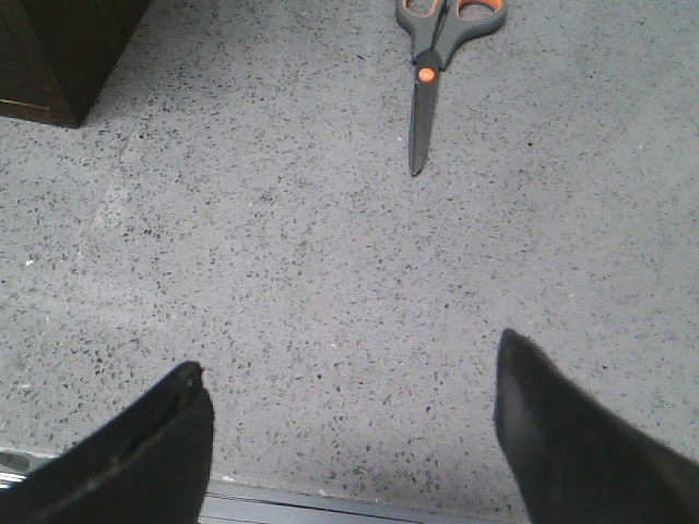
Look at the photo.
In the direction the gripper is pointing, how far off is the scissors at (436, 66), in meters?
0.276 meters.
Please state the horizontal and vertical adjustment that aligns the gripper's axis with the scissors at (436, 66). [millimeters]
Right 54 millimeters; up 59 millimeters.
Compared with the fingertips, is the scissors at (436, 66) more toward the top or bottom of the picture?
Top.
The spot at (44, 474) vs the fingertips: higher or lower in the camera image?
Lower.
